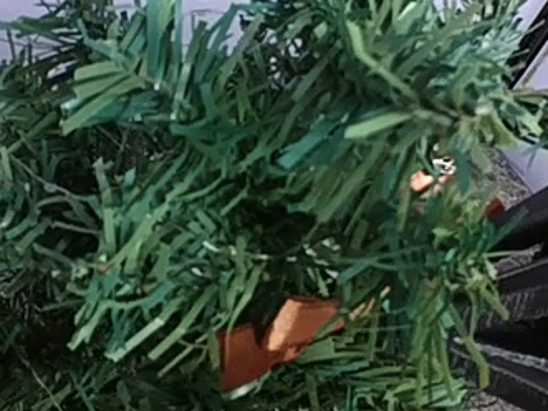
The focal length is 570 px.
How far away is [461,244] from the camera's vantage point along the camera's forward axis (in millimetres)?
111

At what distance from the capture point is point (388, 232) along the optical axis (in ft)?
0.367

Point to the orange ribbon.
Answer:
(275, 342)

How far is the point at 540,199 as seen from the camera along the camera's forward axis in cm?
17.2

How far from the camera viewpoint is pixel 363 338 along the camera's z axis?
128mm

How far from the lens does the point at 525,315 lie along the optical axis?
14.2 centimetres

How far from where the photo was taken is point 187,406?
0.133m

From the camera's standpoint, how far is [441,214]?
109 millimetres

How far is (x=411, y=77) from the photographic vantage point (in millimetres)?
93
